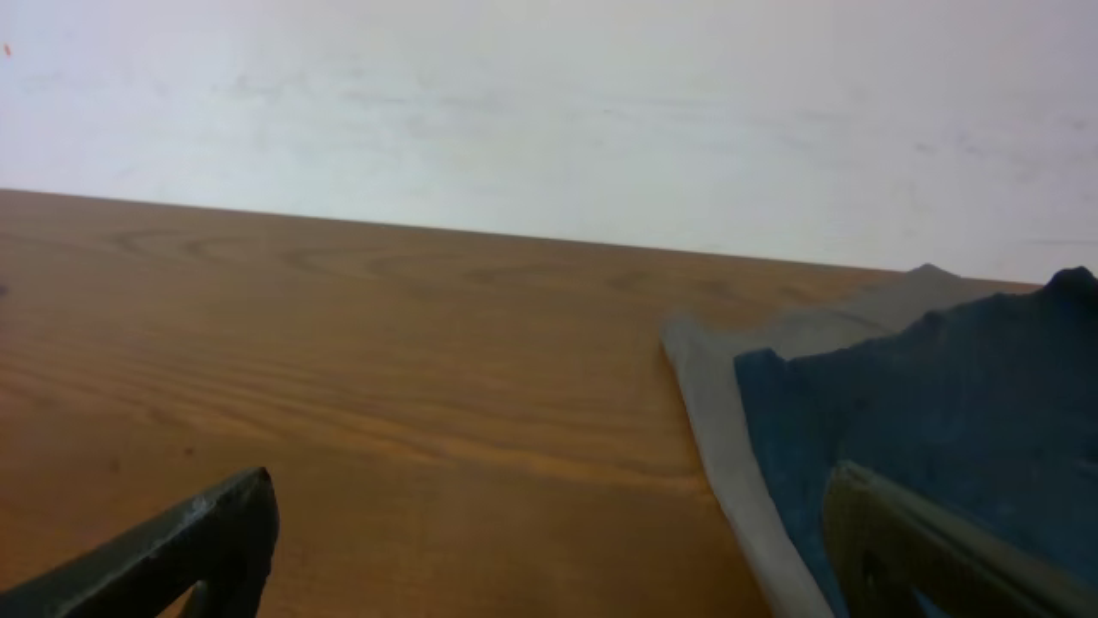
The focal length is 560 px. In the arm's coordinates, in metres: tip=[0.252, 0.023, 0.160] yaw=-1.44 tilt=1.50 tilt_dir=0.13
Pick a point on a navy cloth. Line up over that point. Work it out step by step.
Navy cloth: at (951, 404)
Going straight down, the gripper lands: below the picture
Offset right in the picture ~ 0.255 m
Offset up in the picture ~ 0.210 m
Picture right, in the arm's axes = (cos(yaw), sin(yaw)) = (cos(-1.44), sin(-1.44)) = (0.130, -0.991)
Picture up, in the arm's axes = (-sin(yaw), cos(yaw)) = (0.991, 0.130)
Move = offset right * picture right + offset up * picture up = 0.255 * (0.130, -0.991) + 0.210 * (0.991, 0.130) = (0.241, -0.225) m
New position = tip + move = (0.252, 0.023) + (0.241, -0.225) = (0.493, -0.202) m
Length of the move = sqrt(0.241**2 + (-0.225)**2) = 0.330 m
Lined up before moving (within 0.02 m)? 0.330 >= 0.02, so no
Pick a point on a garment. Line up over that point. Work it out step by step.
Garment: at (810, 332)
Going straight down, the gripper lands: below the picture
Offset right in the picture ~ 0.216 m
Offset up in the picture ~ 0.323 m
Picture right, in the arm's axes = (cos(yaw), sin(yaw)) = (cos(-1.44), sin(-1.44)) = (0.130, -0.991)
Picture up, in the arm's axes = (-sin(yaw), cos(yaw)) = (0.991, 0.130)
Move = offset right * picture right + offset up * picture up = 0.216 * (0.130, -0.991) + 0.323 * (0.991, 0.130) = (0.348, -0.172) m
New position = tip + move = (0.252, 0.023) + (0.348, -0.172) = (0.600, -0.149) m
Length of the move = sqrt(0.348**2 + (-0.172)**2) = 0.388 m
Lined up before moving (within 0.02 m)? 0.388 >= 0.02, so no
